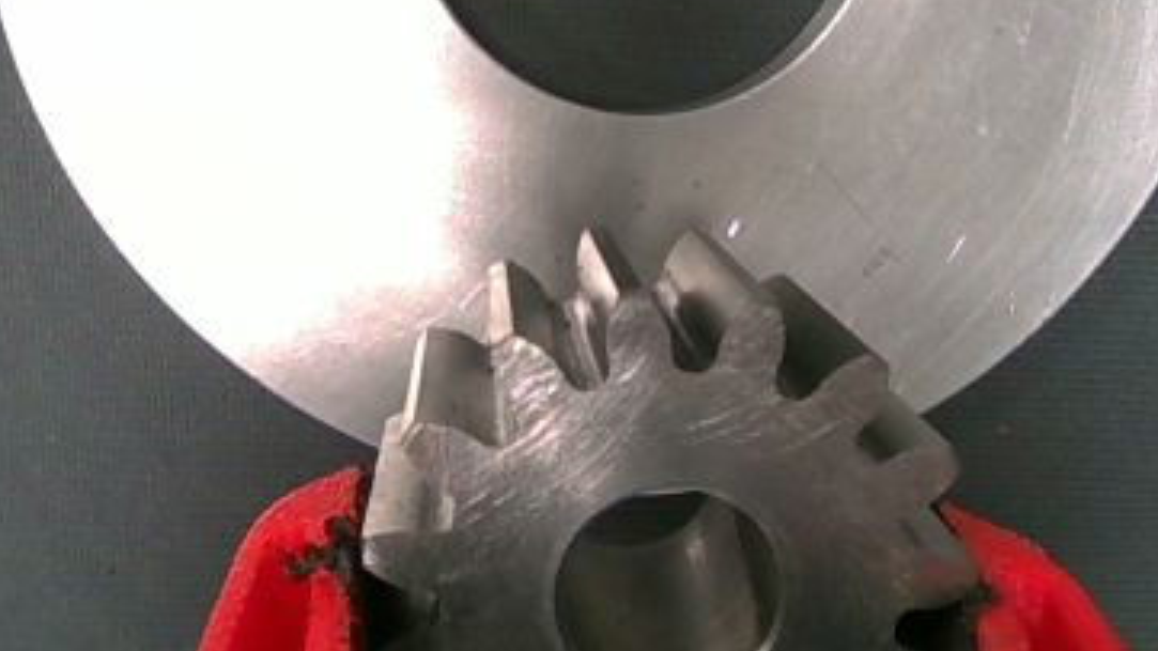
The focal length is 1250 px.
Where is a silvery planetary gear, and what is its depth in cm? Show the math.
Location: (591, 617)
Endpoints: (401, 589), (938, 497)
Apparent span = √((938 - 401)² + (589 - 497)²) = 545 px
True span ≈ 3.6 cm
Depth = focal length · true span / apparent span = 1250 · 3.6 / 545 = 8.3 cm
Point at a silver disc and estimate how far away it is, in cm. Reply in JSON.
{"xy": [271, 110], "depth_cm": 13.2}
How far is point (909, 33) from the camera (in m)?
0.14
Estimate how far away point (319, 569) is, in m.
0.08
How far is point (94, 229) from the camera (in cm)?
13.7
